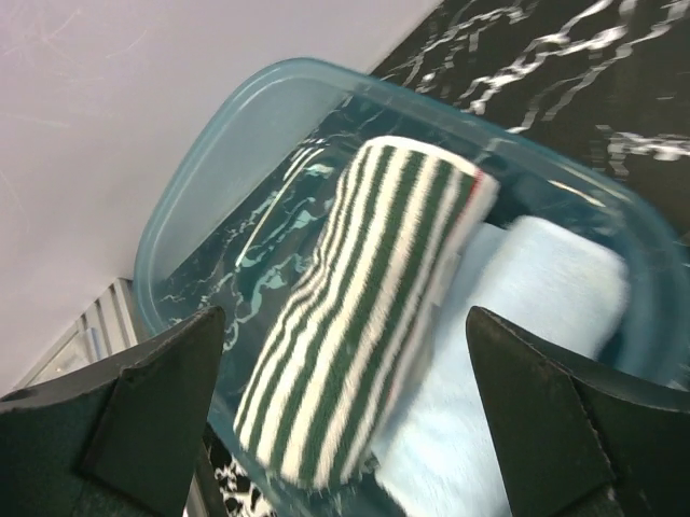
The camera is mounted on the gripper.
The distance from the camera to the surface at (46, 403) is sixty-nine millimetres.
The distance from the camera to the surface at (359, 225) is two hundred thirty-six millimetres.
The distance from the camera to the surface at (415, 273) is two hundred twenty-four millimetres.
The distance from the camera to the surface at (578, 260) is two hundred seven millimetres.
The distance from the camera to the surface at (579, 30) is three hundred seven millimetres.
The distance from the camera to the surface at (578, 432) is seventy-eight millimetres.
